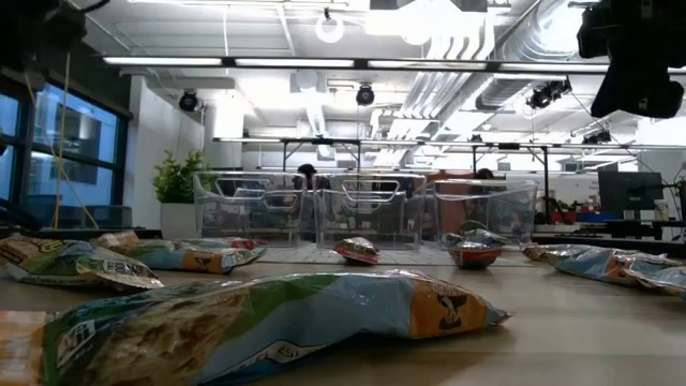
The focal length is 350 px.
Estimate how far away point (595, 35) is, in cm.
41.3
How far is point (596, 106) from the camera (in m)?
0.376
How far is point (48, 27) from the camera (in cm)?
41.9
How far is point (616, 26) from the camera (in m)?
0.391
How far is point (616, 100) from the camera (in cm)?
36.3
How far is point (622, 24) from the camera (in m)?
0.380
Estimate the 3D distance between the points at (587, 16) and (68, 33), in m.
0.624
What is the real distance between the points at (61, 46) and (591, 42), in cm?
65.2
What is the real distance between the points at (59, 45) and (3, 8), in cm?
10.7
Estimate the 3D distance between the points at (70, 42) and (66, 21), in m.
0.025
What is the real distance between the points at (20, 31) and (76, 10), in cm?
12.2
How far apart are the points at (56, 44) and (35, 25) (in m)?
0.093
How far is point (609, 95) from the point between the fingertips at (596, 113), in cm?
2.0
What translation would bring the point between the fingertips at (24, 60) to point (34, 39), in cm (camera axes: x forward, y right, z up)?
0.2, 0.9, 2.2
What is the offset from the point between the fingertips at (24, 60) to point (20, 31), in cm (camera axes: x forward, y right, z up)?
-0.9, 0.5, 2.5
